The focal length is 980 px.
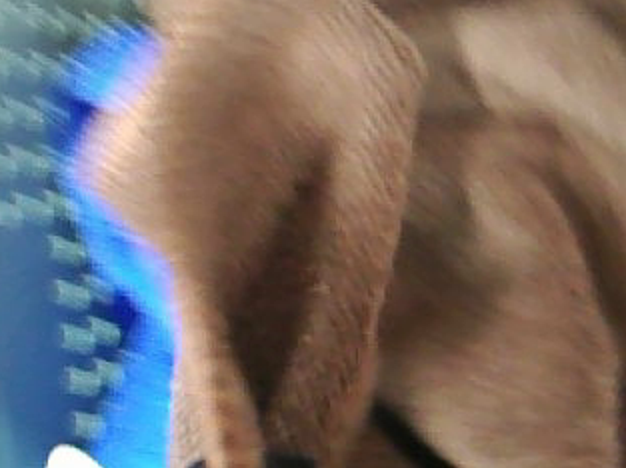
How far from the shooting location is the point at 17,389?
20.4cm

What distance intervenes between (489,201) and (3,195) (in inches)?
4.00

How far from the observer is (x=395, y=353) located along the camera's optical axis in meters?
0.164

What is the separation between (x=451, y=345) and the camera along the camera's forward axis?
16.3cm

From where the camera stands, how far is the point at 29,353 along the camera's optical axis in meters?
0.208

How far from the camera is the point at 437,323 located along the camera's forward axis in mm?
165

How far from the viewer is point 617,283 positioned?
0.164 meters

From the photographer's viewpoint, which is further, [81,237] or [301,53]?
[81,237]

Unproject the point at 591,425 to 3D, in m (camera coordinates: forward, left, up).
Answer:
(0.161, -0.044, -0.031)

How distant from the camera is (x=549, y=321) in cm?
16.3

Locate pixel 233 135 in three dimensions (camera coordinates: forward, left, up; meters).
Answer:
(0.150, 0.012, 0.015)

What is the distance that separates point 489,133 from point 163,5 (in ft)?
0.328

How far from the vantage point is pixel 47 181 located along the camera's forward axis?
0.712 feet

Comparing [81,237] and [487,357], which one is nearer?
[487,357]

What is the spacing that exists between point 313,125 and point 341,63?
0.010m

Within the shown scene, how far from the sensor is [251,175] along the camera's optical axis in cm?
14.9

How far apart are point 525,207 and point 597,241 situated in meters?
0.012

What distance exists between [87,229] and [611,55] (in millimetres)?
118

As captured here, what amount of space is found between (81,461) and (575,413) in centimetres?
11.1

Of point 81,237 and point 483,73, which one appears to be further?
point 81,237

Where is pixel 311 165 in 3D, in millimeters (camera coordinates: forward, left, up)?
(153, 0, 11)
